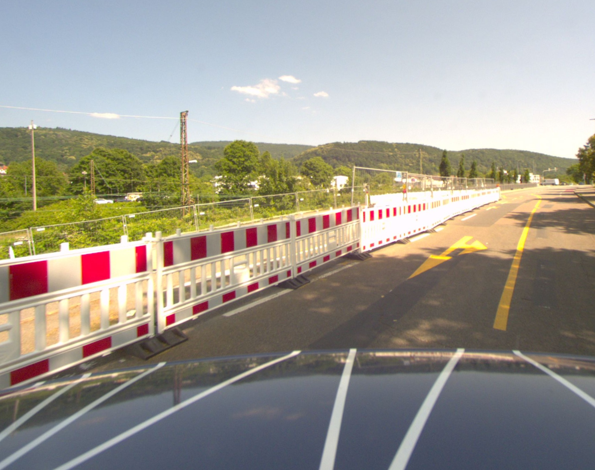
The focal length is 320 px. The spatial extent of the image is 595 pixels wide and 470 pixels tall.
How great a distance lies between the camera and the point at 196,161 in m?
33.5

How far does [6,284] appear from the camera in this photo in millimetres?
15657

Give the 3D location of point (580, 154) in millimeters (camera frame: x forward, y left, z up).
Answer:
(49419, -52714, 14394)

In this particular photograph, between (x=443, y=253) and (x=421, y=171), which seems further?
(x=421, y=171)

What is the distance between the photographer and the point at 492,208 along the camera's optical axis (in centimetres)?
1850

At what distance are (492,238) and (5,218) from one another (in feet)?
310

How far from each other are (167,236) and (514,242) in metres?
21.3

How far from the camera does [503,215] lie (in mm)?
14577

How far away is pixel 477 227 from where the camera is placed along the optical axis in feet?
37.2

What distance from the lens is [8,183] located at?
78463 millimetres

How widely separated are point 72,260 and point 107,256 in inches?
77.3

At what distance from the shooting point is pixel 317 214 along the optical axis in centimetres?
2434

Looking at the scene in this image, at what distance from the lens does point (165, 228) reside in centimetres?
2392

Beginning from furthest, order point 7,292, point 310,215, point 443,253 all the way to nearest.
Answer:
1. point 310,215
2. point 443,253
3. point 7,292

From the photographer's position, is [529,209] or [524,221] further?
[529,209]

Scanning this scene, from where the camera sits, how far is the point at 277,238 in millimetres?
4851

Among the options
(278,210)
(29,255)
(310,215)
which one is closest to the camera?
(29,255)

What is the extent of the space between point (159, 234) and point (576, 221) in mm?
24042

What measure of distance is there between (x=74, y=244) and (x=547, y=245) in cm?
2391

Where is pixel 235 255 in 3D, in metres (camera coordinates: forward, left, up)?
(4.24, 0.72, -0.23)

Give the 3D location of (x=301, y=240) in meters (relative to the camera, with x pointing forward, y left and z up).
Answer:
(5.25, -0.12, -0.07)

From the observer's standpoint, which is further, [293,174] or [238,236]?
[293,174]

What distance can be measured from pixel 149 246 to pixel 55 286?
63.5 ft
